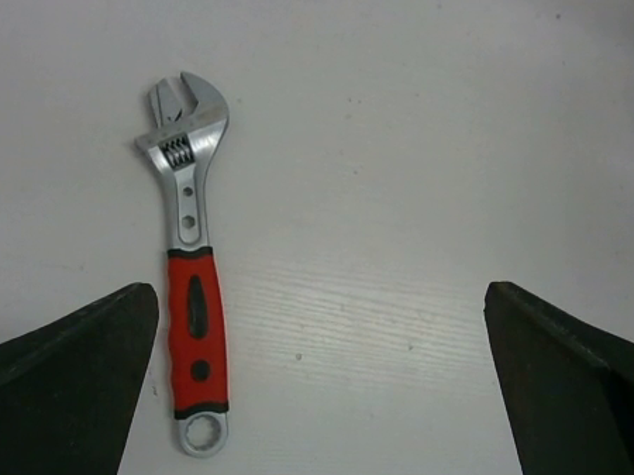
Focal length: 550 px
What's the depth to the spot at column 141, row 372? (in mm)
Approx. 144mm
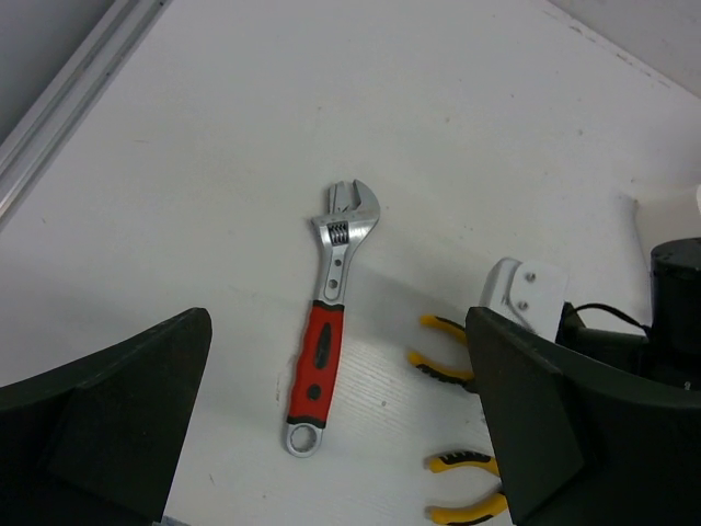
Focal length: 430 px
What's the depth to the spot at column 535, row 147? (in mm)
Approx. 496mm
